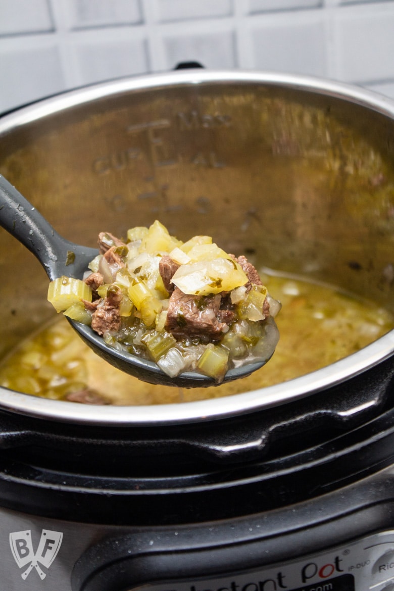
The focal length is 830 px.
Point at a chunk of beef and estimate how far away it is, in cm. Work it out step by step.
Position in the image: (195, 316)
Opposite edges: (168, 308), (228, 326)
Span in the image = sqrt((228 - 168)**2 + (326 - 308)**2) = 63 px
Actual span ~ 2.3 cm
Distance = focal length * actual span / span in the image = 830 * 2.3 / 63 = 30.3 cm
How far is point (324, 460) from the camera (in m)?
0.262
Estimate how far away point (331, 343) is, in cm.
42.7
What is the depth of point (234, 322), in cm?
31.8
